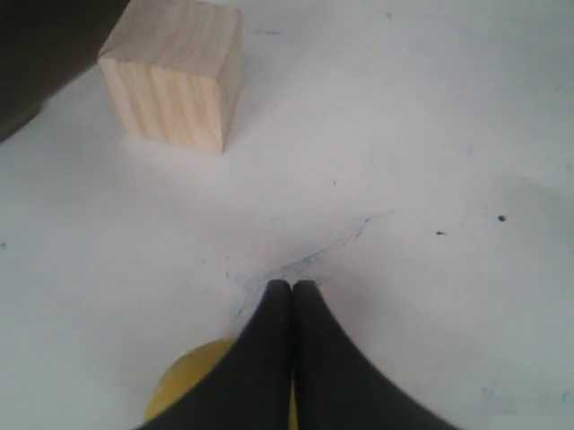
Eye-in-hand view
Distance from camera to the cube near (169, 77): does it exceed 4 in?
Yes
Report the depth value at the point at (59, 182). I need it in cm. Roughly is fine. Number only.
24
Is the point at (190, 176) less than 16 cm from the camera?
No
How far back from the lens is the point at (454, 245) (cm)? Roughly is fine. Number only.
25
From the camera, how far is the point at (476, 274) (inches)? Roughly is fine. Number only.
10
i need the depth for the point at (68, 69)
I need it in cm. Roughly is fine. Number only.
29
